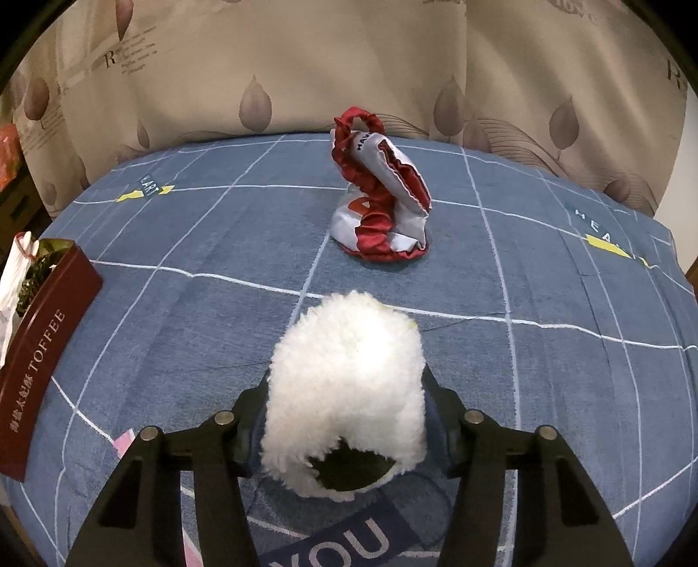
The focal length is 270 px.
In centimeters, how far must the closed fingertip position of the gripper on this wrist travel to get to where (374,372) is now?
5.4

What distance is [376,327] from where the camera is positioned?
0.084 meters

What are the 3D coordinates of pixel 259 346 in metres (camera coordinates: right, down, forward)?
(-0.047, 0.027, 0.135)

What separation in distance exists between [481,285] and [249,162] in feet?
0.952

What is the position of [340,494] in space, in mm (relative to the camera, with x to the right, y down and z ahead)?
(-3, 67, 73)

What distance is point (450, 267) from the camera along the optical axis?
170 millimetres

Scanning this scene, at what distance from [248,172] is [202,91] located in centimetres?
20.7

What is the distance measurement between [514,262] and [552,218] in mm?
114

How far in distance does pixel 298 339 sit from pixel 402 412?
0.042 meters

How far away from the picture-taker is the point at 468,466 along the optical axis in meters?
0.055

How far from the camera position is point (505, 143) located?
29.2 centimetres

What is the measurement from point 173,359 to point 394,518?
13.9cm

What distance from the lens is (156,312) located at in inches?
5.83

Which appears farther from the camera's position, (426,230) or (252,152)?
(252,152)

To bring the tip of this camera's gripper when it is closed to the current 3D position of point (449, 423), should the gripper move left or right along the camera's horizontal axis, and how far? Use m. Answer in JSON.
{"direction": "right", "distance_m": 0.030}

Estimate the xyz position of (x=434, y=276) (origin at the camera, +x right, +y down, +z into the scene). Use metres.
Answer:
(0.055, -0.013, 0.165)

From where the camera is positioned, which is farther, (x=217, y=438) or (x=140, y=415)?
(x=140, y=415)

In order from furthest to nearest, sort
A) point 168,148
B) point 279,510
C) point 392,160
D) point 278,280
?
point 168,148 → point 278,280 → point 392,160 → point 279,510

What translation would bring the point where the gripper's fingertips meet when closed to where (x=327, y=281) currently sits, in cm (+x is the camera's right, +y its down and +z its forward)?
(-1.3, -4.6, 3.5)

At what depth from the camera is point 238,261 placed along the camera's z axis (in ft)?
0.580

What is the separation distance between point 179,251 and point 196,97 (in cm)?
30.9

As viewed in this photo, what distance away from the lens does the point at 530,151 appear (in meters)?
0.288

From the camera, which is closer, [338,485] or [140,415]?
[338,485]

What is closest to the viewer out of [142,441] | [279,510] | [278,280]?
[142,441]

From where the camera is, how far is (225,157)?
1.004 ft

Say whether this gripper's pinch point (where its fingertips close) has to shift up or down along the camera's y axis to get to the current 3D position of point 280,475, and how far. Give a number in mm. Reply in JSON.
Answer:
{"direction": "down", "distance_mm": 18}

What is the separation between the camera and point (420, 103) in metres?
0.277
